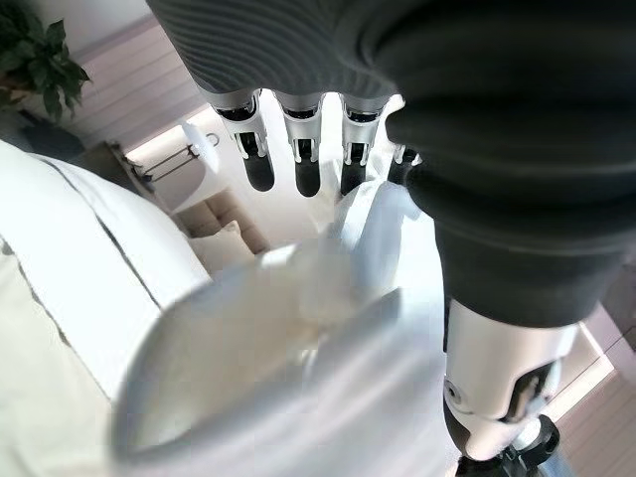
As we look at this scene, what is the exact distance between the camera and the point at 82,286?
2.225 ft

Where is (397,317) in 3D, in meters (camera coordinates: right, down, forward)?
(0.030, 0.026, 0.125)

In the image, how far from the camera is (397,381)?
12.7 cm

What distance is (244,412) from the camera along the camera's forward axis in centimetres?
11.4

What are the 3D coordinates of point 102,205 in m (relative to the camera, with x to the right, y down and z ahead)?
(-0.743, -0.165, 1.028)

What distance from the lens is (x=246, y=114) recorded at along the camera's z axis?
120 millimetres

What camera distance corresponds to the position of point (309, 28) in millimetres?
63

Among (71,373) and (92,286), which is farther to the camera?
(92,286)

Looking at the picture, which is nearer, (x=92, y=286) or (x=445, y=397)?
(x=445, y=397)

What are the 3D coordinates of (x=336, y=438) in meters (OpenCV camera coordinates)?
(0.004, 0.075, 0.126)

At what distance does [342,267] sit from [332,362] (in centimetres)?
3.7

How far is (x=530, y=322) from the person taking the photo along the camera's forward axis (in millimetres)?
62

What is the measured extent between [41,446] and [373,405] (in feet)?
1.670

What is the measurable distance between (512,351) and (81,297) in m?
0.811

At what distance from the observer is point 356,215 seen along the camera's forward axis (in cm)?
13.5

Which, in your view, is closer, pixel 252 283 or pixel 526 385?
pixel 526 385

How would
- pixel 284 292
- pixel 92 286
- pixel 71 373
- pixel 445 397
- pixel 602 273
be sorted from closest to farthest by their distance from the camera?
pixel 602 273
pixel 445 397
pixel 284 292
pixel 71 373
pixel 92 286

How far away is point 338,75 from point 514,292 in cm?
6.7

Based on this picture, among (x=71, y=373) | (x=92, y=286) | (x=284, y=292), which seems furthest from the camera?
(x=92, y=286)

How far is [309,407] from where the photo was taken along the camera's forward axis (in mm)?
118

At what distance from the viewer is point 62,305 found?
590 mm

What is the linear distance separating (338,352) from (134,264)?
102.8 centimetres

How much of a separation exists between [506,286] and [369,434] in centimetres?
9.9
